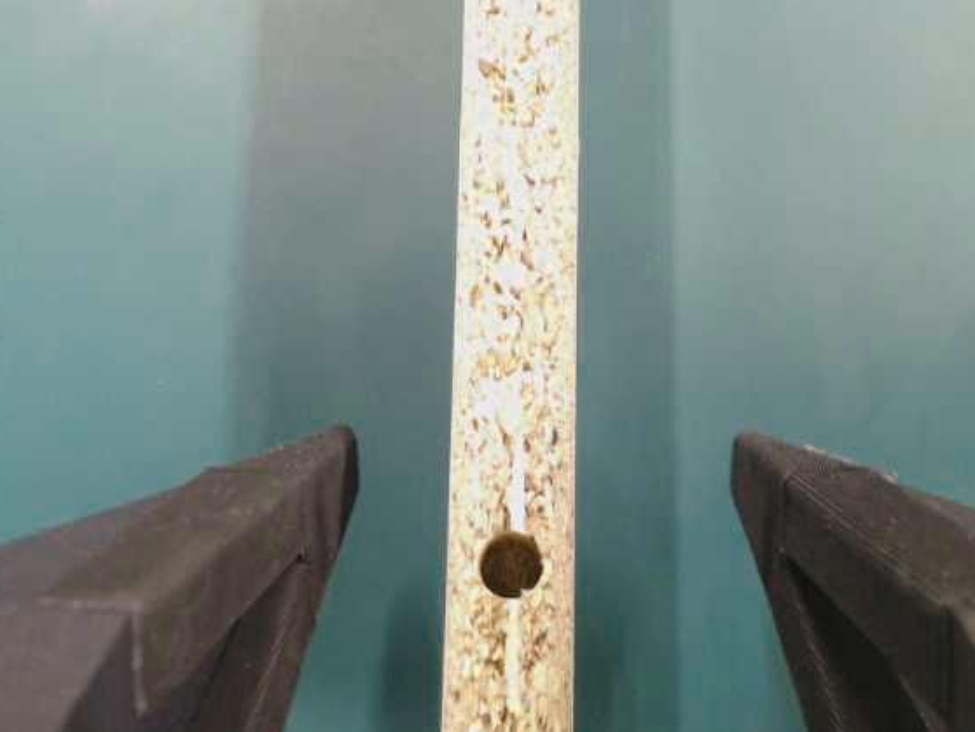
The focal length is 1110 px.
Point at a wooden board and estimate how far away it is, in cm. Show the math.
Position in the image: (516, 350)
Opposite edges: (453, 391), (575, 395)
Size in pixels = sqrt((575 - 453)**2 + (395 - 391)**2) = 122 px
Physical size ~ 1.5 cm
Depth = focal length * physical size / size in pixels = 1110 * 1.5 / 122 = 13.6 cm
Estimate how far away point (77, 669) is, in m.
0.09
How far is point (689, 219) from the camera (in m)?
0.19
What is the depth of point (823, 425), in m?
0.19
